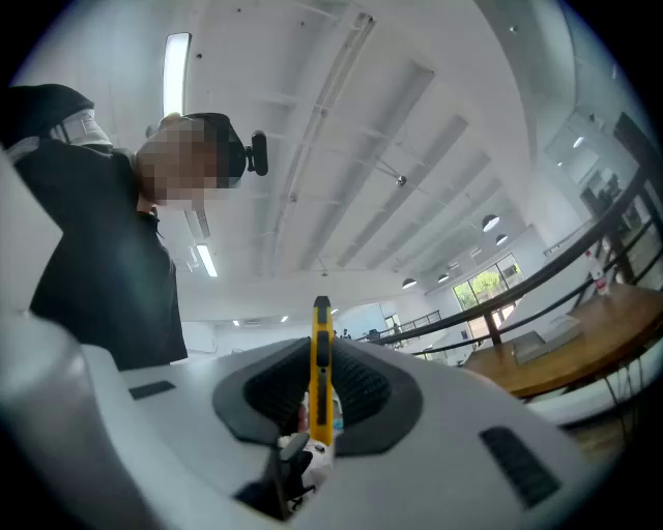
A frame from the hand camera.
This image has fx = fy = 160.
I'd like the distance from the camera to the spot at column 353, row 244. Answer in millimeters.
About 5250 millimeters from the camera.
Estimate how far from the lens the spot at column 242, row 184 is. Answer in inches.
Depth: 94.1 inches.
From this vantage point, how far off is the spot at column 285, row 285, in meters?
It's roughly 5.011 meters from the lens.
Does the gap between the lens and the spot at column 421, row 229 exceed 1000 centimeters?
No
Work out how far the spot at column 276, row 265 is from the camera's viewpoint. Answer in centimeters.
Depth: 466.6 centimeters.
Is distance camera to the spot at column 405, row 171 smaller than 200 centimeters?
No
